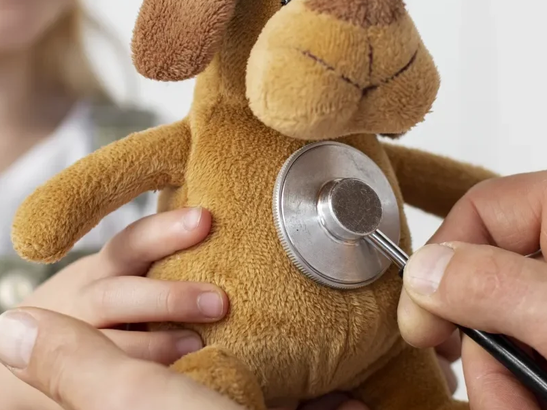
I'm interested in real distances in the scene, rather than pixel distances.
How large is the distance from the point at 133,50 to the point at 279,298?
0.34 feet

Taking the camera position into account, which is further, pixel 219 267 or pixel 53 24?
pixel 53 24

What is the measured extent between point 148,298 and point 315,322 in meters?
0.07

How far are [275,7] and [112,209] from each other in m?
0.10

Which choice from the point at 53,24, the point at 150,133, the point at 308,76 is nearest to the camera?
the point at 308,76

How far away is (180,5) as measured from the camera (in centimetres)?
34

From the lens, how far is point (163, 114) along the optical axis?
1.03 metres

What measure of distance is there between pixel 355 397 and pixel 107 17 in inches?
37.0

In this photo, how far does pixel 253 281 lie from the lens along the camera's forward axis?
361 mm

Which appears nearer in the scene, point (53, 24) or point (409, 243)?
point (409, 243)

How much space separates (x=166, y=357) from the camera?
0.39 metres

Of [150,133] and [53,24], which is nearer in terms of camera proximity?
[150,133]

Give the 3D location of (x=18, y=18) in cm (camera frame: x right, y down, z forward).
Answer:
(-18, -13, 70)

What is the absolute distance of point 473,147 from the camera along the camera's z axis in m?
1.24

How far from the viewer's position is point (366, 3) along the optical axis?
335mm

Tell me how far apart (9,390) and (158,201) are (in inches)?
6.2

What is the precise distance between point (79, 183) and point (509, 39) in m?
1.01

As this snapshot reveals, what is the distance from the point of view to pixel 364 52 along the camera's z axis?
0.33 metres

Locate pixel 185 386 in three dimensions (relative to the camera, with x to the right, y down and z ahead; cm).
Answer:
(-3, 6, 34)

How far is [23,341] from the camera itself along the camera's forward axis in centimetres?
41

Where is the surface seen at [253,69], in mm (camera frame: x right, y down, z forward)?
(-7, -47, 342)

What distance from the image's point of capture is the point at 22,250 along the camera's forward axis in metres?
0.36

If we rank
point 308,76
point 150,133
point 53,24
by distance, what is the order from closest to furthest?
point 308,76
point 150,133
point 53,24
